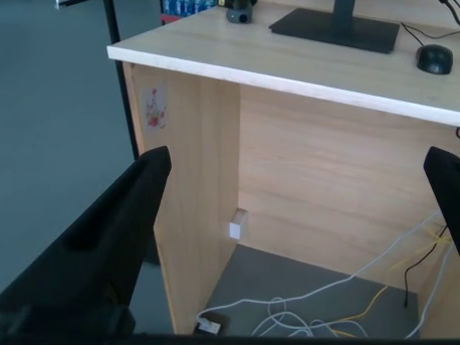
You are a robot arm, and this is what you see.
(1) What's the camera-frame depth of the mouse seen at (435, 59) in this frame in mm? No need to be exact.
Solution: ~507 mm
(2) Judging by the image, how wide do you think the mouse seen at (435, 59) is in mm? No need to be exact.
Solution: ~53 mm
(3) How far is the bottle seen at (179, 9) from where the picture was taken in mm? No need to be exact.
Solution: ~1657 mm
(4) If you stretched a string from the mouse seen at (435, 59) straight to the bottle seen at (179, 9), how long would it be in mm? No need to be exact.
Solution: ~1501 mm
